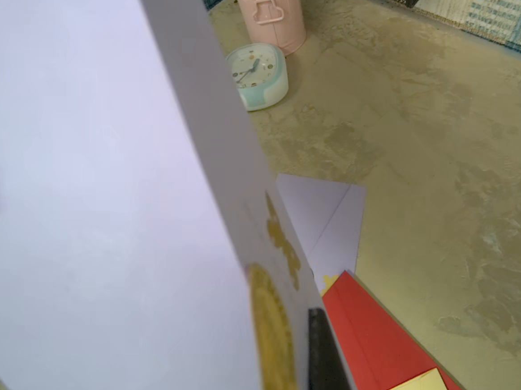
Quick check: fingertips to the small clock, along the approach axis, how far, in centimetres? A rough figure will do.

36 cm.

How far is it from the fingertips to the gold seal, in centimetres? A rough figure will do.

3 cm.

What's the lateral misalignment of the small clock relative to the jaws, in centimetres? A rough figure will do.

7 cm left.

